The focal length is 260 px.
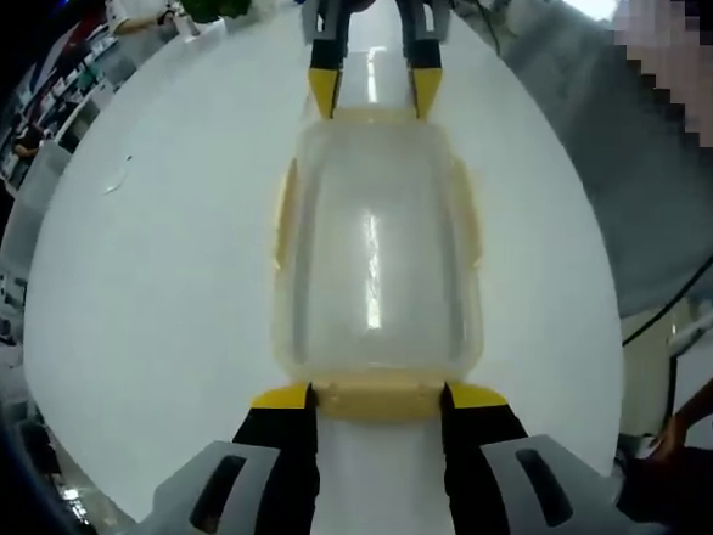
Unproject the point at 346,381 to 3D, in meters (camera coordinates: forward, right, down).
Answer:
(0.108, -0.005, 0.051)

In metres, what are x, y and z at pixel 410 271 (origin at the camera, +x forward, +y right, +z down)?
(0.150, 0.032, 0.003)

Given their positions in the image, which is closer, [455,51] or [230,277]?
[230,277]

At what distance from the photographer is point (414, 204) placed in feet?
0.55

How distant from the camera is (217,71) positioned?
12.03 inches

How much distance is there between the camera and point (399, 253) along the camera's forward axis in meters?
0.15

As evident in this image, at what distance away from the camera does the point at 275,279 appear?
0.502 ft

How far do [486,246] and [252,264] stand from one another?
0.17 metres

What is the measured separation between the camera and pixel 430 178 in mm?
173

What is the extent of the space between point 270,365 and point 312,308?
5.1 cm

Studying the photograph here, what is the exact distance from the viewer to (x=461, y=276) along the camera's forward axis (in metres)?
0.15

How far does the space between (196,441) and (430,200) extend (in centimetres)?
25.3

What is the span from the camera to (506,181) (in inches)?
7.35

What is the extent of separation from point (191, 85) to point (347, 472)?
1.850 feet

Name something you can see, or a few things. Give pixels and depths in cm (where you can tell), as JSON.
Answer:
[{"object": "clear container", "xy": [376, 257]}, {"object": "end latch", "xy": [376, 398], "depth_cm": 10.5}]

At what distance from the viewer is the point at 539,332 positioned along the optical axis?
145 millimetres

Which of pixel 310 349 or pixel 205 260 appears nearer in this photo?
pixel 310 349

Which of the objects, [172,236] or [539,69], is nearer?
[172,236]
